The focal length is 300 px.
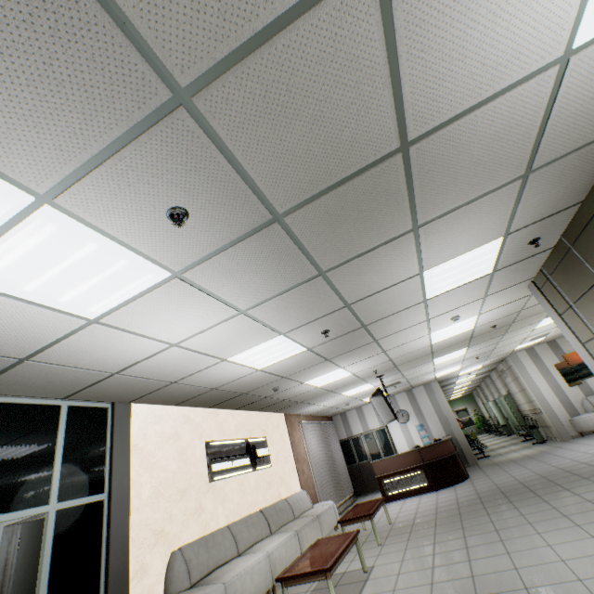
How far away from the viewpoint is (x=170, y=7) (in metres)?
1.16

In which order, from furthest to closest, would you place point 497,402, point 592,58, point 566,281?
point 497,402 > point 566,281 > point 592,58

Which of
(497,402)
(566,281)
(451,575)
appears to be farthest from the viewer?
(497,402)

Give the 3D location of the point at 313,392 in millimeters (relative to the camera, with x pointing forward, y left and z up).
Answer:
(8156, -446, -2613)

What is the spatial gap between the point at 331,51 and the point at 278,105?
1.13ft

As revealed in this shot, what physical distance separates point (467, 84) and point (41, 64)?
2142 mm

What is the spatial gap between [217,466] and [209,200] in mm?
5847

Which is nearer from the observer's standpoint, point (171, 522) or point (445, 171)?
point (445, 171)

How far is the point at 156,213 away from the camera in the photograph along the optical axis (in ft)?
6.40

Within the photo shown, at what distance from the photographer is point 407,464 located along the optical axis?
941cm

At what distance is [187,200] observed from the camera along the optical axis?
192 centimetres

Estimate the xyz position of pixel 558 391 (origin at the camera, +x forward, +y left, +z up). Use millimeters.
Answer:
(11156, -9814, -3539)

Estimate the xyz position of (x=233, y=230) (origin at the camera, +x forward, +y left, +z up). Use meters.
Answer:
(2.26, 0.48, 0.50)

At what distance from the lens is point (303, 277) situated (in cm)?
307

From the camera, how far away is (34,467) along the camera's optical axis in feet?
11.8

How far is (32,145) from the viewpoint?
4.71 feet

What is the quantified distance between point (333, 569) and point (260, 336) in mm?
3152

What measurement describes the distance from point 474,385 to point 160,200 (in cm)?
2421

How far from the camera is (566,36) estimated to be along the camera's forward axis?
1670 mm

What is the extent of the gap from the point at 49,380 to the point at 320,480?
9.01 meters

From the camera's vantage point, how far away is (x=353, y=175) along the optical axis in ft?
6.99

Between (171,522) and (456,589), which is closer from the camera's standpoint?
(456,589)

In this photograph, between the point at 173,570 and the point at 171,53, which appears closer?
the point at 171,53
